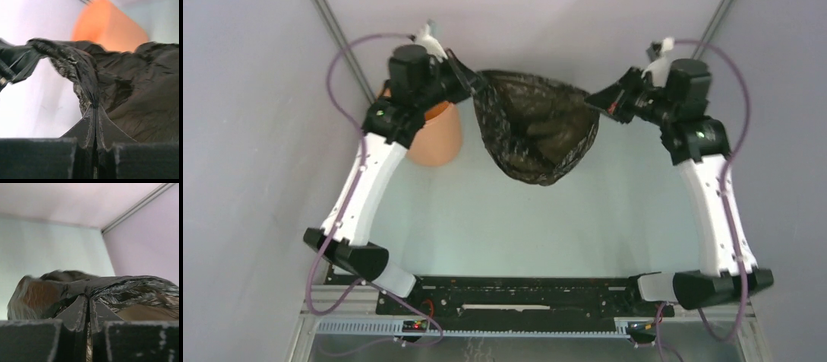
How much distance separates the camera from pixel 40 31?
81.9 cm

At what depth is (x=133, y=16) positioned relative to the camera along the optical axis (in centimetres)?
77.2

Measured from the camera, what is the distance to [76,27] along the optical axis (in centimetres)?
68.5

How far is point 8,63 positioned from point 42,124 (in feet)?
2.104

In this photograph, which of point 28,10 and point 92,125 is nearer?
point 92,125

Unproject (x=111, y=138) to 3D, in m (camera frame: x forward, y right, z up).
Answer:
(0.077, 0.010, -0.023)

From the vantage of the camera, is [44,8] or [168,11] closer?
[168,11]

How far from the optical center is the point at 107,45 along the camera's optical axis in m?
0.556

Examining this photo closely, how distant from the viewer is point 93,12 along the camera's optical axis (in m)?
0.636

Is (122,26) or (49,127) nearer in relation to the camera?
(122,26)

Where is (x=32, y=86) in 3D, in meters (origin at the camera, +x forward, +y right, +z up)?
(0.848, -0.286, 0.013)

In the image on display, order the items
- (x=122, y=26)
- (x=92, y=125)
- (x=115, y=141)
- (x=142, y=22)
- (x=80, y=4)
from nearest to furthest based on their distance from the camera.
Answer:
(x=115, y=141)
(x=92, y=125)
(x=122, y=26)
(x=142, y=22)
(x=80, y=4)

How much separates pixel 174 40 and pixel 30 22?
63.2 cm

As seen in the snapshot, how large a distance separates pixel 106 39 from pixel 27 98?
1.703ft

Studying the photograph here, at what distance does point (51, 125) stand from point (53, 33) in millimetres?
499

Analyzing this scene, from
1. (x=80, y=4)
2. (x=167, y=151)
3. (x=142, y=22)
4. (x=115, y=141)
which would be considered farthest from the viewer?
(x=80, y=4)

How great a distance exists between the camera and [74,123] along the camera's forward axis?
1.020m

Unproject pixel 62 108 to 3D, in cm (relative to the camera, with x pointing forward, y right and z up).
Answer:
(96.0, -15.2, -11.1)

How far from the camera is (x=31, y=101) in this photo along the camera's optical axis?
85.8cm

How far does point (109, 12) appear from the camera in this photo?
1.761 feet

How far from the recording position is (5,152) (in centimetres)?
3.2

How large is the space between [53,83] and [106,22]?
1.593 ft

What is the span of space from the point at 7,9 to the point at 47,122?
57.9 cm
